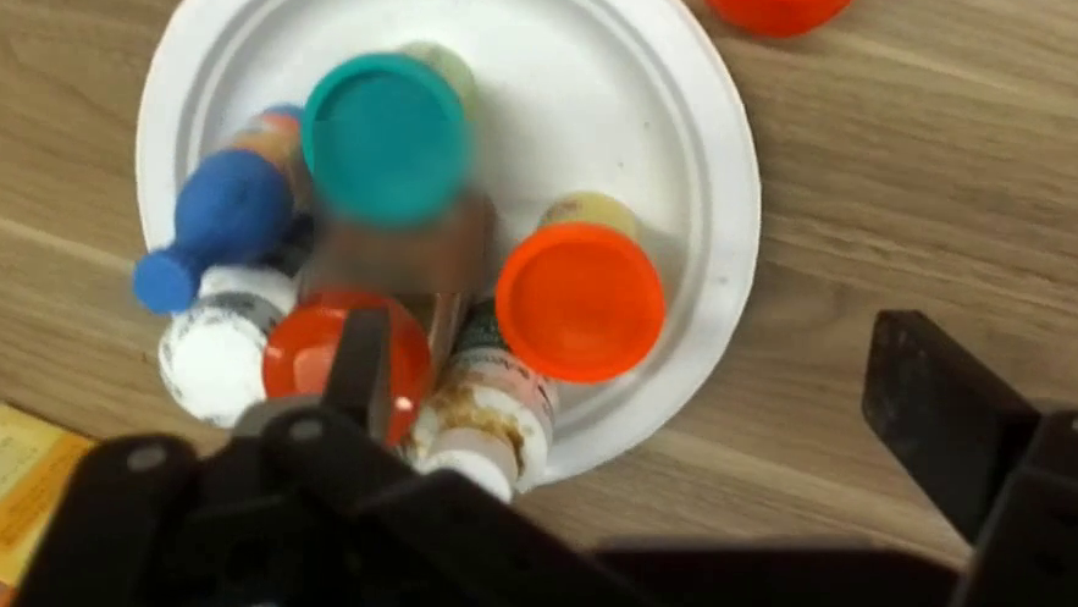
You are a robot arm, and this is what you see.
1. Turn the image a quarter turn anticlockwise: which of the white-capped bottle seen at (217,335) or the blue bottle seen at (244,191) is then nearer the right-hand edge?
The white-capped bottle.
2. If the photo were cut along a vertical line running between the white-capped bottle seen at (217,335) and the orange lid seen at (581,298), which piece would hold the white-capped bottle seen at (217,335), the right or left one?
Left.
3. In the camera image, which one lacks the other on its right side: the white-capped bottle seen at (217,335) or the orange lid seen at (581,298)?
The orange lid.
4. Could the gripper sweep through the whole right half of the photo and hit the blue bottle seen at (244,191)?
No.
